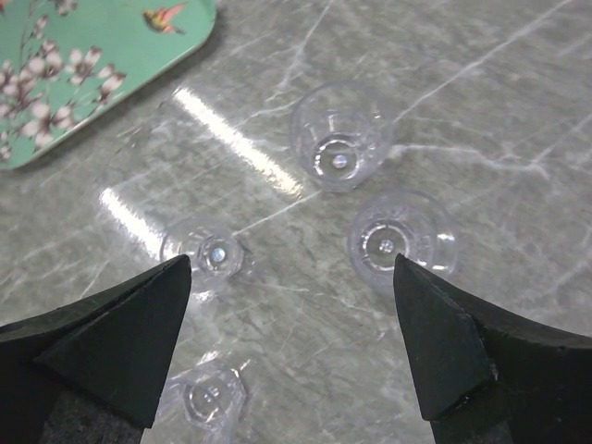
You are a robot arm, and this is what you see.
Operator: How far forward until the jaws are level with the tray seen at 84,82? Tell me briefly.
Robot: I'd say 30 cm.
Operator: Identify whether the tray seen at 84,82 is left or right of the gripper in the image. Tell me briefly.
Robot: The answer is left.
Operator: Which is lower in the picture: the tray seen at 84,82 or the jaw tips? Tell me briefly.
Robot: In the picture, the jaw tips appear lower than the tray seen at 84,82.
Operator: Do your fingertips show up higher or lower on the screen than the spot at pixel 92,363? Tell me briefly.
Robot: The fingertips are higher in the photo.
